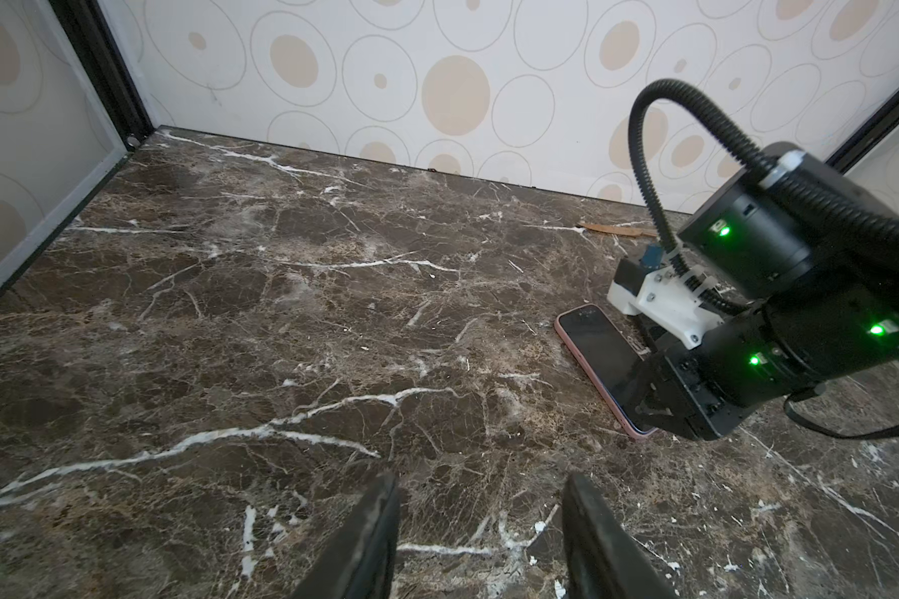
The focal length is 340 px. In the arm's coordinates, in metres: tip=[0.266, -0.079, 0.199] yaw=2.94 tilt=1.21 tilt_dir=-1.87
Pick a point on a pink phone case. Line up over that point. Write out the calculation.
Pink phone case: at (635, 435)
Spot straight below the gripper: (408, 576)
Offset right in the picture ≈ 0.214 m
Offset up in the picture ≈ 0.109 m
Picture right, in the arm's axes = (cos(yaw), sin(yaw)) = (cos(2.94), sin(2.94)) = (-0.980, 0.200)
Picture up, in the arm's axes = (-sin(yaw), cos(yaw)) = (-0.200, -0.980)
Move = offset right * picture right + offset up * picture up = 0.214 * (-0.980, 0.200) + 0.109 * (-0.200, -0.980) = (-0.232, -0.064) m
New position = tip + move = (0.266, -0.079) + (-0.232, -0.064) = (0.034, -0.143) m
Distance to move = sqrt((-0.232)^2 + (-0.064)^2) = 0.241 m
Lined up before the move (within 0.02 m)? 0.241 >= 0.02, so no
